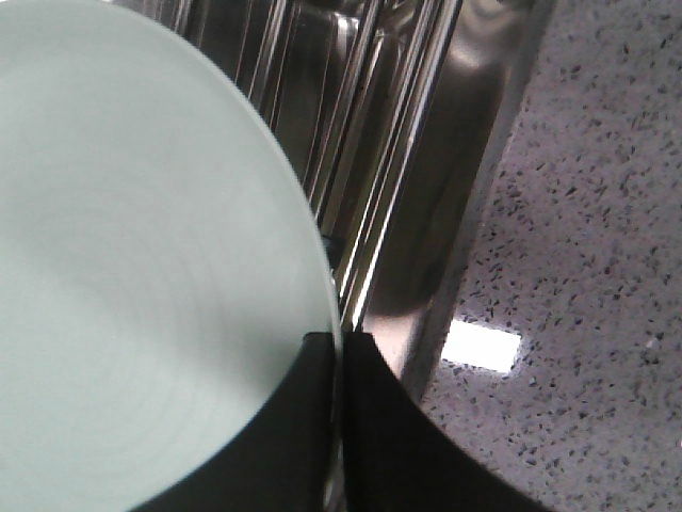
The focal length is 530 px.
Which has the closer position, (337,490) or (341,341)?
(341,341)

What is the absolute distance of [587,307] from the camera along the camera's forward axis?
0.544 ft

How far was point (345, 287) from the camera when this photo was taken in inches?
9.48

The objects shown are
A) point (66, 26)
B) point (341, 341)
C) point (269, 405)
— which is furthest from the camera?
point (66, 26)

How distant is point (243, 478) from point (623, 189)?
0.471ft

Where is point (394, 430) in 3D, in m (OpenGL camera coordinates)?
(0.008, -0.028, -0.078)

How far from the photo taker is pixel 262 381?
13.7 cm

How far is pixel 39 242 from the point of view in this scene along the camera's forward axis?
0.147 m

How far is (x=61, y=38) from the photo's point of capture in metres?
0.133

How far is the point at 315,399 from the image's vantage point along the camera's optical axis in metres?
0.087

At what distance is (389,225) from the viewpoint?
21.3 cm

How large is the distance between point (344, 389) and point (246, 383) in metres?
0.048

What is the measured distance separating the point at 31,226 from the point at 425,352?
0.391 feet

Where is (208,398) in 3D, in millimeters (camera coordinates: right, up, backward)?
(-35, -43, -142)

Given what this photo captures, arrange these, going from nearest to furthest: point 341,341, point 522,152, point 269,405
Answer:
point 269,405
point 341,341
point 522,152

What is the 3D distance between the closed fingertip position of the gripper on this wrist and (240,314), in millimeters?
33

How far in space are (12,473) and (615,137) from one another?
0.662 feet

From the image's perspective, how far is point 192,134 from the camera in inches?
5.04

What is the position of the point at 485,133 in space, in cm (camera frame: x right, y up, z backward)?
(4.4, 3.2, -15.9)

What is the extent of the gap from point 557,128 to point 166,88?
108mm

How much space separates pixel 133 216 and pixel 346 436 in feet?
0.270

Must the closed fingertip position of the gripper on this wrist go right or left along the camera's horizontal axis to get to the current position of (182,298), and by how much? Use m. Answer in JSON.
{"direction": "left", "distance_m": 0.043}

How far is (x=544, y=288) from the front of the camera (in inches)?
6.41

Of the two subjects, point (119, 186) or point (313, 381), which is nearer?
point (313, 381)

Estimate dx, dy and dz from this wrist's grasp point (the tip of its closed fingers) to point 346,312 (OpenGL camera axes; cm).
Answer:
(0.3, -0.2, -11.4)

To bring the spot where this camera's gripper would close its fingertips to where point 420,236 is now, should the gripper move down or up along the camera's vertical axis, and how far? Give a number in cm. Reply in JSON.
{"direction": "up", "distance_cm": 3.1}

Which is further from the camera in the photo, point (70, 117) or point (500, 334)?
point (500, 334)
